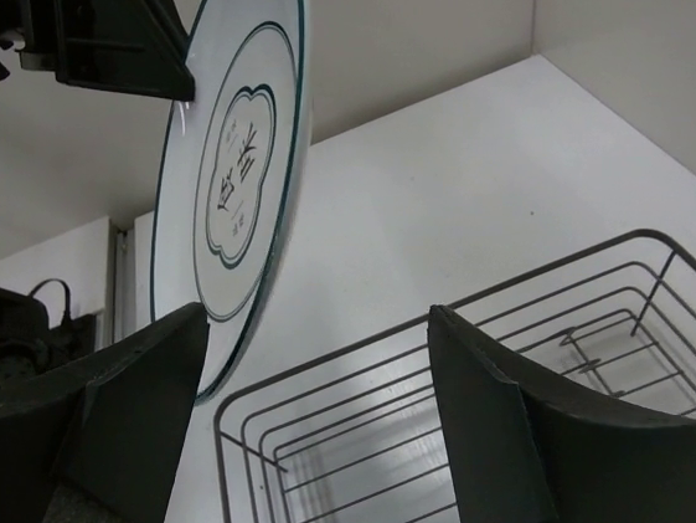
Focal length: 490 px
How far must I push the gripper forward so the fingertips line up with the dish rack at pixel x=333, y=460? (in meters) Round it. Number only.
0.06
